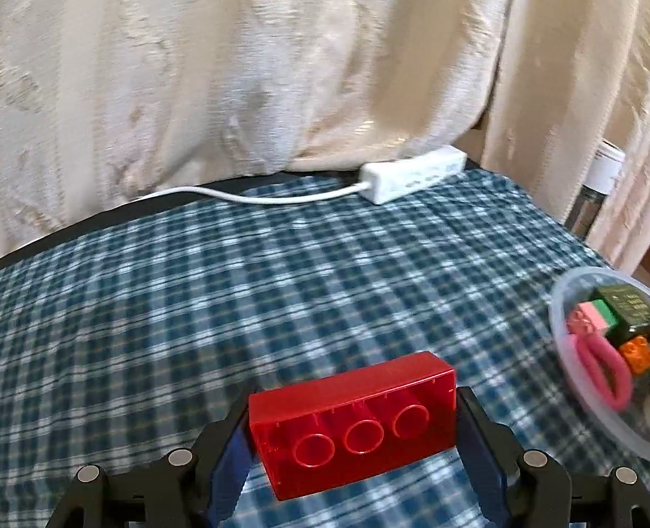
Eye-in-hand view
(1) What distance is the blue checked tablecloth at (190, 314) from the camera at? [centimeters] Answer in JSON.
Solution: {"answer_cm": 26.0}
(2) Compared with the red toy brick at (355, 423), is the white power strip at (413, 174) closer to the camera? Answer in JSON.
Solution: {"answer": false}
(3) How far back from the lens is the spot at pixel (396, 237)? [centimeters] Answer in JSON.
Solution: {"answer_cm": 34.6}
